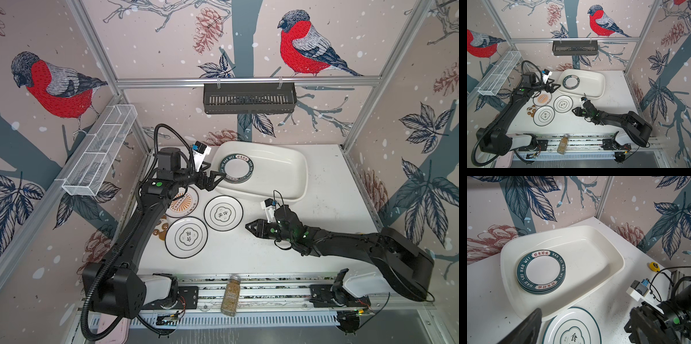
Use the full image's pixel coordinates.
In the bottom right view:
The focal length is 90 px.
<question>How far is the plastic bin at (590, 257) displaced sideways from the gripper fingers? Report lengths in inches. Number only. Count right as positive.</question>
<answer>+1.2</answer>
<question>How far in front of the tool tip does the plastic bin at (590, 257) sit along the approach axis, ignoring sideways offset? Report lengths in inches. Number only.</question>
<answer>16.2</answer>
